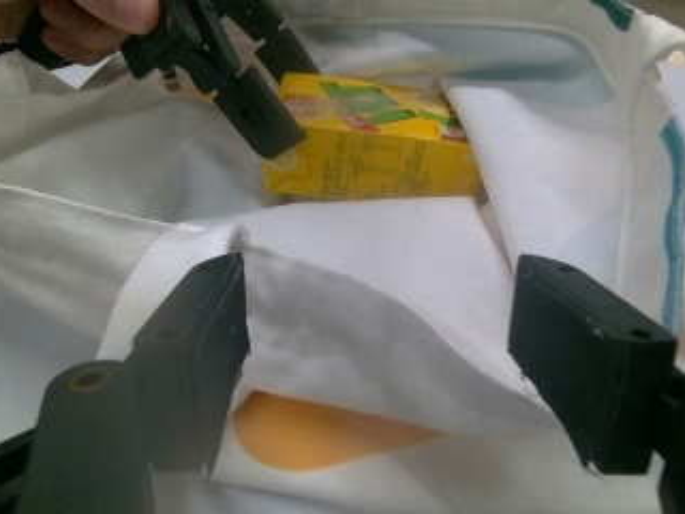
**Question:** i need the depth for the carton at pixel (377, 150)
**Answer:** 223 millimetres

**Question:** Depth estimate for the surface at (493, 202), please.
**Answer:** 190 millimetres

**Question:** Has the surface at (41, 326) got more than 100 millimetres of space between it and the camera? Reply YES or NO.
**Answer:** YES

